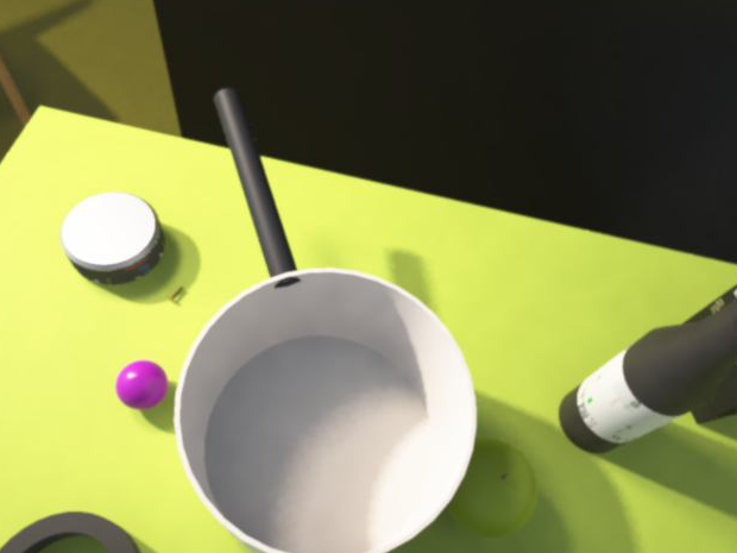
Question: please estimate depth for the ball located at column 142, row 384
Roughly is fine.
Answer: 453 millimetres or so.

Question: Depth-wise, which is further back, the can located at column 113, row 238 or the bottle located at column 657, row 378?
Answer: The can.

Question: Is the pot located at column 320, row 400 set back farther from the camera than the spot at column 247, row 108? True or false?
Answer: False

